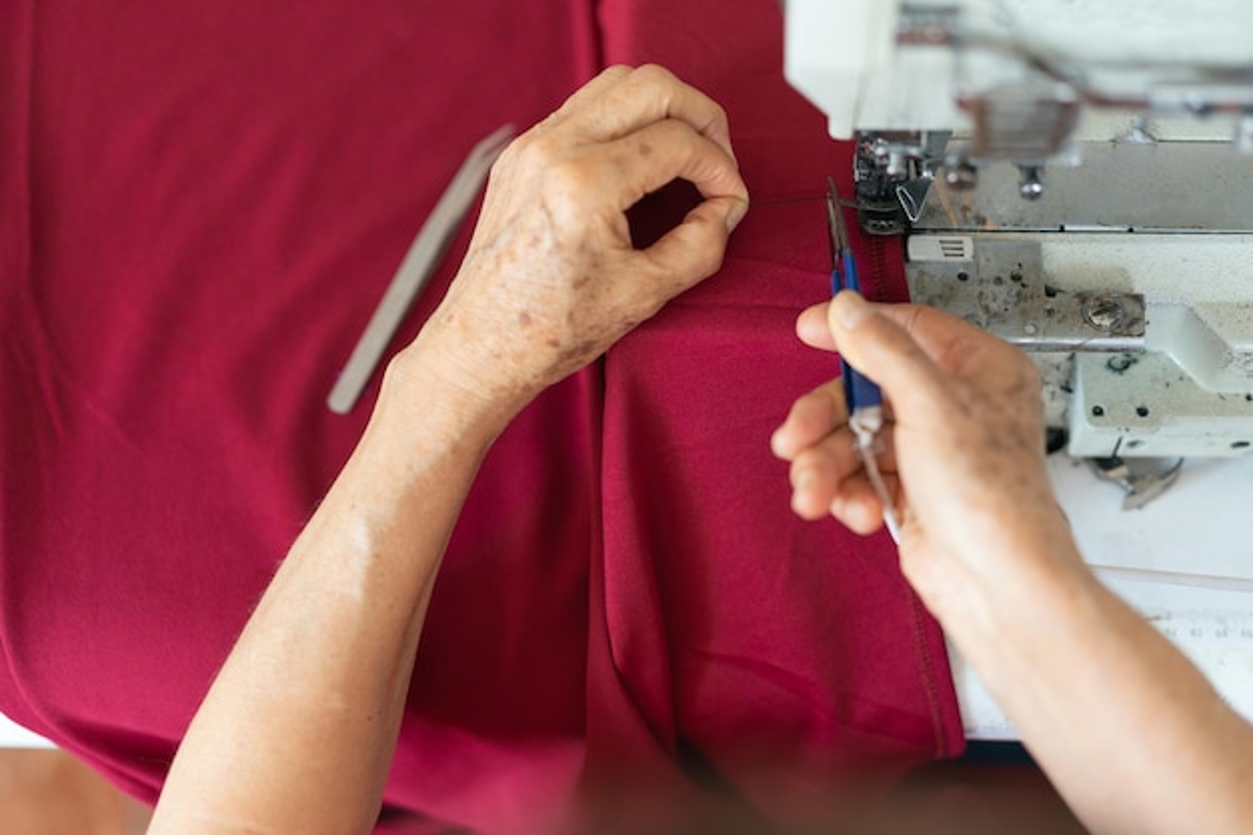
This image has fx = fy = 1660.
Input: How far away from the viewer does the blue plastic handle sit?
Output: 21.6 in
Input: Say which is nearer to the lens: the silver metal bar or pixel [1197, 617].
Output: pixel [1197, 617]
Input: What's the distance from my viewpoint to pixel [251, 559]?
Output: 27.6 in
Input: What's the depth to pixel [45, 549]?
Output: 27.9 in
